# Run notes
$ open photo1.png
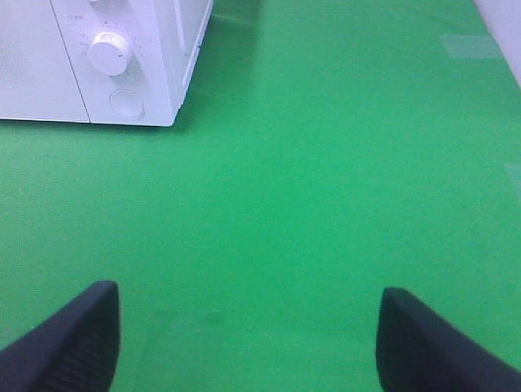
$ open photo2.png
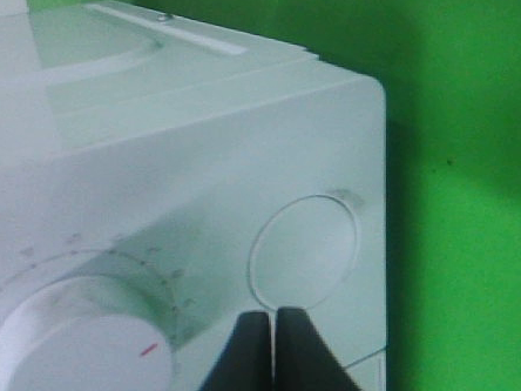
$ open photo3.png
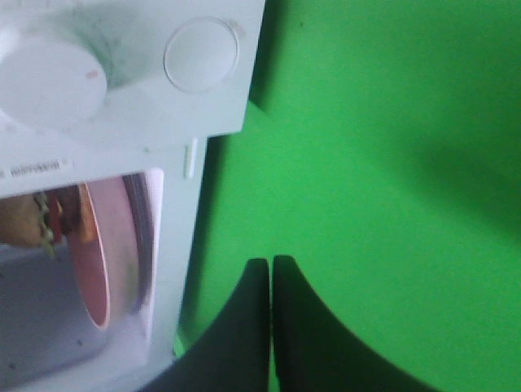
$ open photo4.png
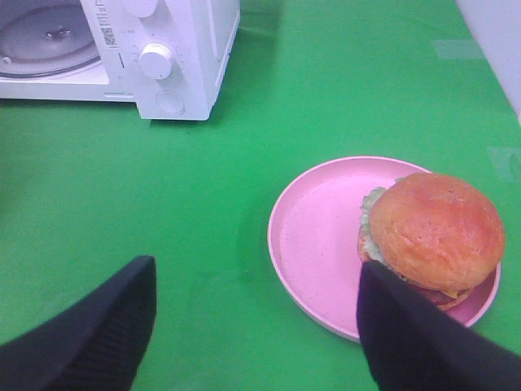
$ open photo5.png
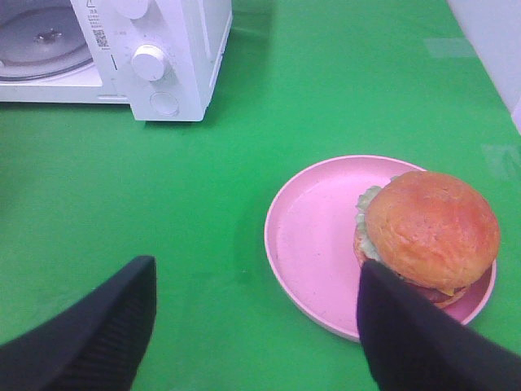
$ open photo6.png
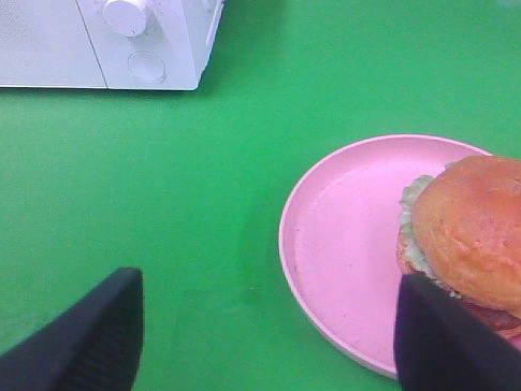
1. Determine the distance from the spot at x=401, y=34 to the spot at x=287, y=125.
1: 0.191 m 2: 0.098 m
1: 0.191 m
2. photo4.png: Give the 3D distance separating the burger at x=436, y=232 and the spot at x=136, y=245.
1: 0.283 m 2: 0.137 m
1: 0.283 m
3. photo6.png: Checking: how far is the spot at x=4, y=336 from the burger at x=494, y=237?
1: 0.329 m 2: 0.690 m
1: 0.329 m
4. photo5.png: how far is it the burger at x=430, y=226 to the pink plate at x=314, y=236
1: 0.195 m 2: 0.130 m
2: 0.130 m
